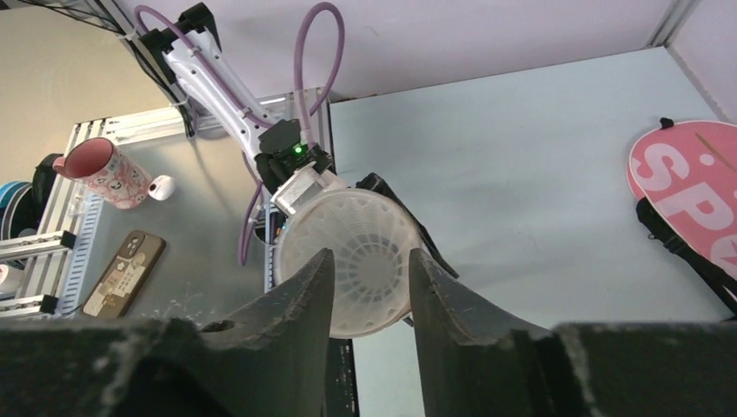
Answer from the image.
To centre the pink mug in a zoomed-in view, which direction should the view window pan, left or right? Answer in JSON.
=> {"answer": "left"}
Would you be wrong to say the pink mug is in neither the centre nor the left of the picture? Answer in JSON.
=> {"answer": "yes"}
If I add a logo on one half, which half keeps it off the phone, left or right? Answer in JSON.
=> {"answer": "right"}
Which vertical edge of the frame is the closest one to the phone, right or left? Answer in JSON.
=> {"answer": "left"}
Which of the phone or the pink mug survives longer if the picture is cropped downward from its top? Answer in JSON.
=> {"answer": "the phone"}
